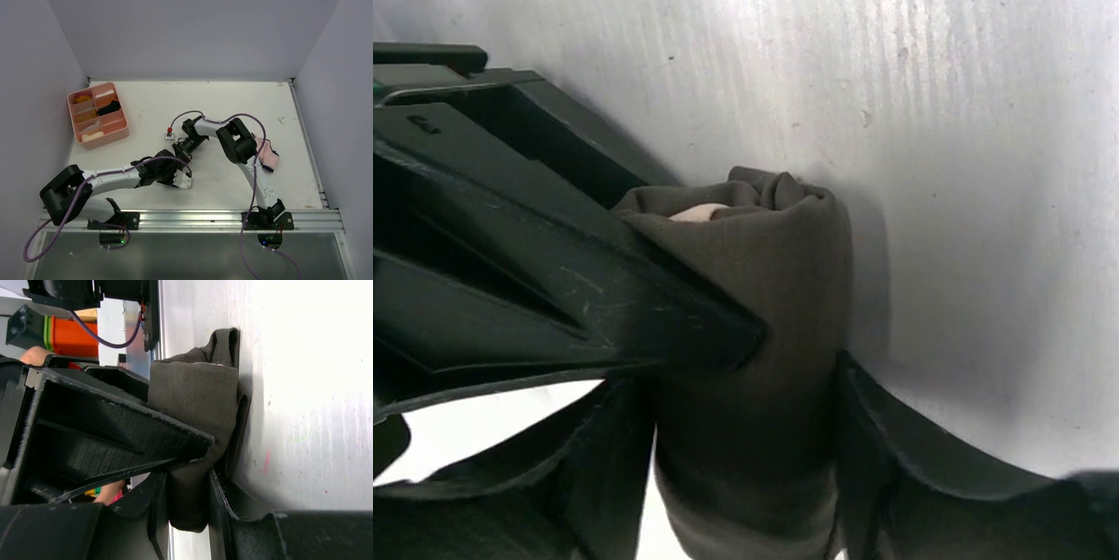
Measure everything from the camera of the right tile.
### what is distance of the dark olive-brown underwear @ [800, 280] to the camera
approx. 11.3 centimeters

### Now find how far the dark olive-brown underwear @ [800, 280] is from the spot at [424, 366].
approx. 8.4 centimeters

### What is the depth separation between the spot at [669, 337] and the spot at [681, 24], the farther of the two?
approx. 2.4 centimeters

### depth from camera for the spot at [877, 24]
approx. 11.1 centimeters

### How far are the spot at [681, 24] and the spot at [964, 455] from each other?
approx. 11.6 centimeters

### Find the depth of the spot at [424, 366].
approx. 12.2 centimeters

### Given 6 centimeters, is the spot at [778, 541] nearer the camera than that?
no

